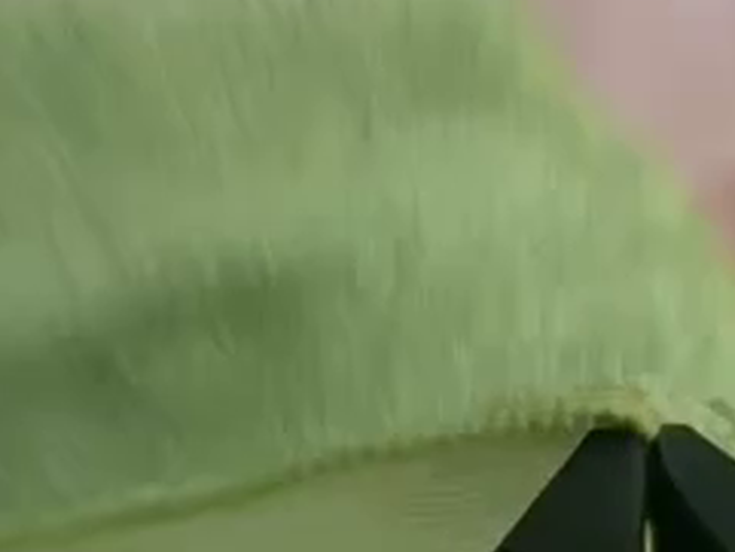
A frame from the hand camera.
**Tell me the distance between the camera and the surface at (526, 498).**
It's about 8 inches away.

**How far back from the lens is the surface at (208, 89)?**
That's 7 inches.

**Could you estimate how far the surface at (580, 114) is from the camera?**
Approximately 8 inches.

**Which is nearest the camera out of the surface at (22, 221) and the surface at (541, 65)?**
Going with the surface at (22, 221).

